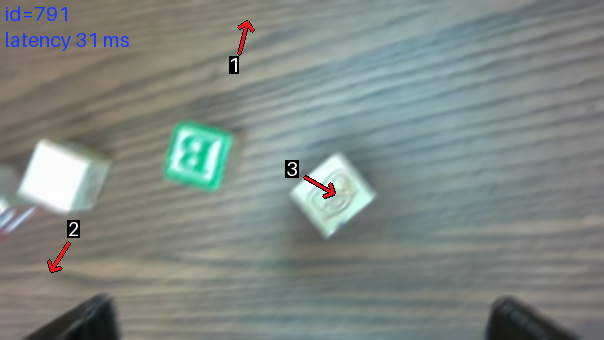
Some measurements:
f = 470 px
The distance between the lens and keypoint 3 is 22.8 cm.
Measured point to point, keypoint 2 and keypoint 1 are 18.6 cm apart.
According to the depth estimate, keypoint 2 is 28.0 cm from the camera.
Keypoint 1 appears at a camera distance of 26.5 cm.
